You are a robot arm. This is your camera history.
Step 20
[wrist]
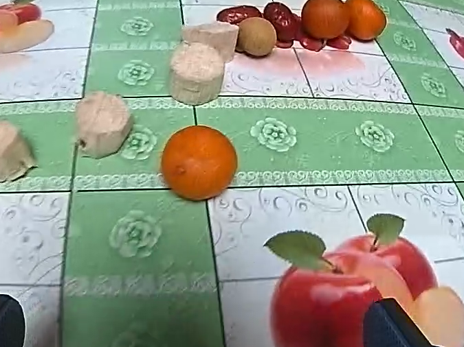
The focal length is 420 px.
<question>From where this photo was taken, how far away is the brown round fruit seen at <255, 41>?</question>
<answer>About 0.234 metres.</answer>
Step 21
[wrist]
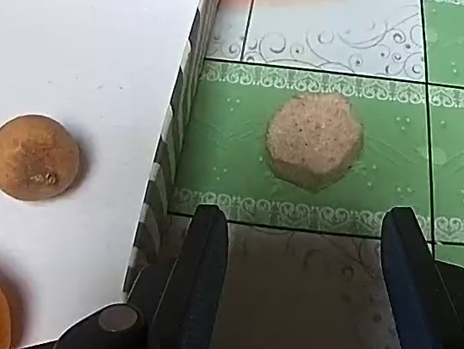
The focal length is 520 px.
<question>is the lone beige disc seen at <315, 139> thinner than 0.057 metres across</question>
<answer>Yes.</answer>
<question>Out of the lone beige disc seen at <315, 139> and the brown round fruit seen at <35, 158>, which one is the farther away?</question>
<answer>Looks like the lone beige disc.</answer>
